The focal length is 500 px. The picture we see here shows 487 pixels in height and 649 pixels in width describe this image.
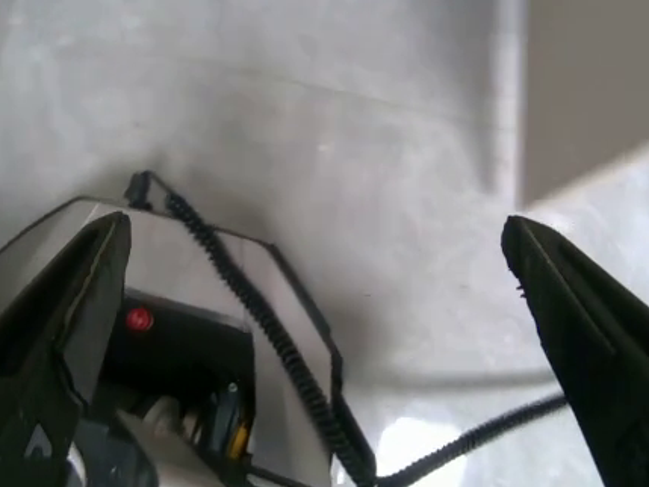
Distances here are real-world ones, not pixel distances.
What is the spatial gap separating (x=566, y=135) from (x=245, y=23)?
1.837 ft

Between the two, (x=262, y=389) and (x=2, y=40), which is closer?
(x=262, y=389)

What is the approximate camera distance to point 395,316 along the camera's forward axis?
0.745m

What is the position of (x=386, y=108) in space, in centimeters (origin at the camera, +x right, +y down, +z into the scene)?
(9.8, -21.7, 80.0)

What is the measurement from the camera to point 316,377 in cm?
51.6

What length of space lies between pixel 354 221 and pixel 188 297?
1.097 feet

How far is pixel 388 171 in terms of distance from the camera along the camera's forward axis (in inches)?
30.79

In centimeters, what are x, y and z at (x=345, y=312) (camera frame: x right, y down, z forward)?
(3.1, 10.4, 74.9)

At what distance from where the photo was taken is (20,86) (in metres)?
0.843

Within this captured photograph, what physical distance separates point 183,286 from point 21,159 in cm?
53.4

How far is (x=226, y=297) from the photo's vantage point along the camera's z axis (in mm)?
516

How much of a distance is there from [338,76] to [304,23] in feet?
0.369

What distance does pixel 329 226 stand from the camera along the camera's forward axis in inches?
30.42

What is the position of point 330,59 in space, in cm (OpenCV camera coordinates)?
(0.9, -30.4, 81.9)

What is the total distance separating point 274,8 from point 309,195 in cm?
33.7

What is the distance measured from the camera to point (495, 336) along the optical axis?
0.734 m

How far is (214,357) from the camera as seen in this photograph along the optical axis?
518mm

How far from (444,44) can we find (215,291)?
564 mm

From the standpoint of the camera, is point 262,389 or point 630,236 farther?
point 630,236

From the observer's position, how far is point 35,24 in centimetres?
85.8
